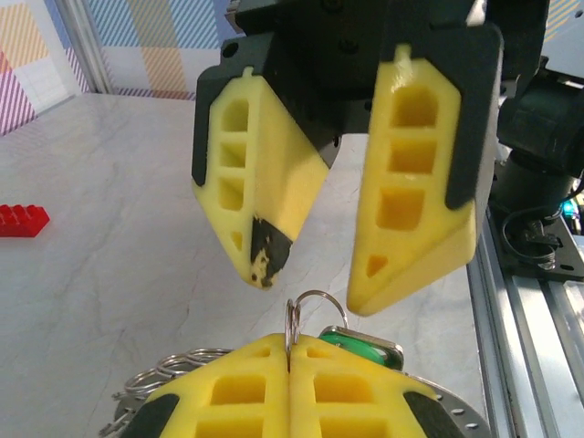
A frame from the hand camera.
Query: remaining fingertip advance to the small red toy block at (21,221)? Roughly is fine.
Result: 28 cm.
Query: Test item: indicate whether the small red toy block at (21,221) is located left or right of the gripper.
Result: The small red toy block at (21,221)? left.
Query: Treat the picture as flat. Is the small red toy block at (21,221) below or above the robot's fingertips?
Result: The small red toy block at (21,221) appears above the robot's fingertips in the picture.
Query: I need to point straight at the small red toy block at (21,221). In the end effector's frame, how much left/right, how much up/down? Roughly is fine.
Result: It's 29 cm left and 10 cm down in the gripper's frame.
